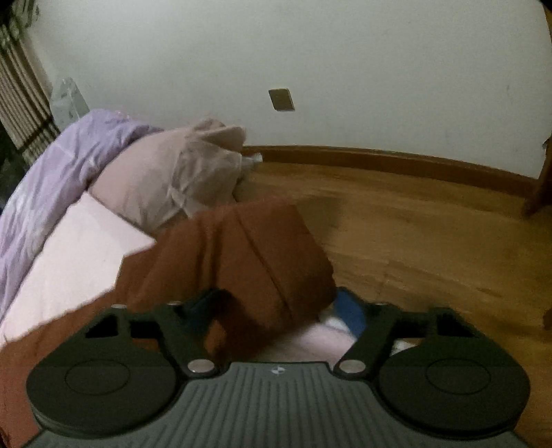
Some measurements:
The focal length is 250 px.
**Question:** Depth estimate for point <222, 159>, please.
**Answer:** 17.5 inches

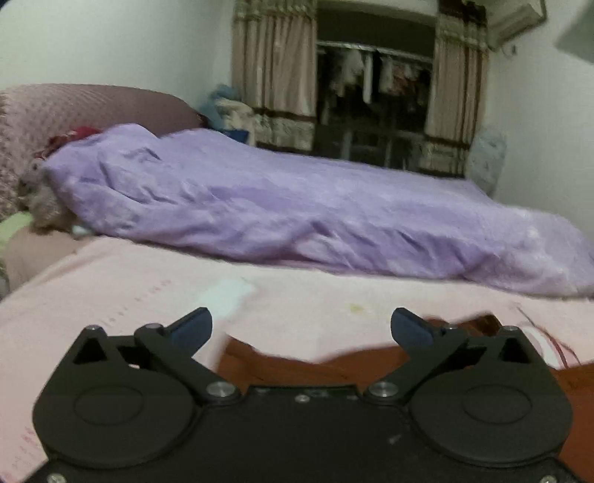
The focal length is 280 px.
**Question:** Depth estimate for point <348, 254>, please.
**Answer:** 21.0 inches

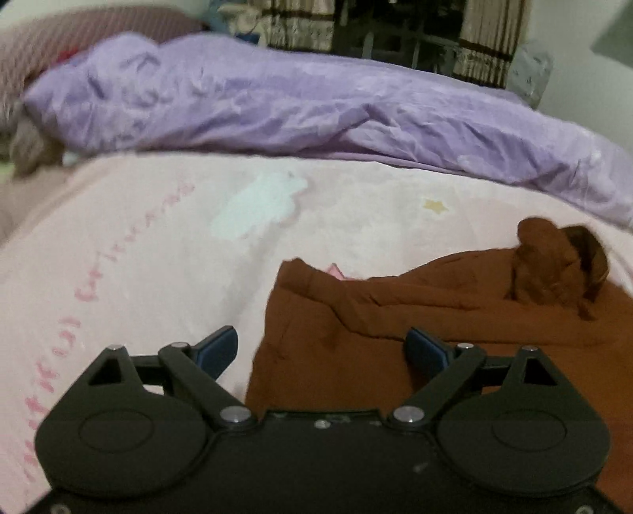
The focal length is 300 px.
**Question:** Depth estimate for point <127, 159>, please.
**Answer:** 16.0 inches

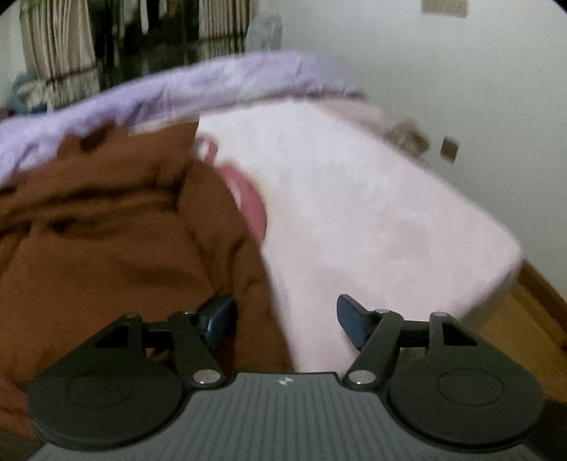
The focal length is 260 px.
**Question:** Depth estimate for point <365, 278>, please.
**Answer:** 7.4 inches

